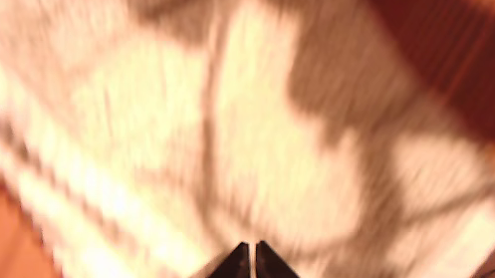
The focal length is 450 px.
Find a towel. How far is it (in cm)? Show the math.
Pixel: (184, 87)
Endpoints: (48, 248), (380, 22)
Size in pixels = √((380 − 48)² + (248 − 22)²) = 402 px
Real size ≈ 15.6 cm
Distance from the camera = focal length × real size ÷ size in pixels = 450 × 15.6 ÷ 402 = 17.5 cm
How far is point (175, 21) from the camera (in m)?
0.17
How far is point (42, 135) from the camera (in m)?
0.15
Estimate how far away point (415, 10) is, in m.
0.20
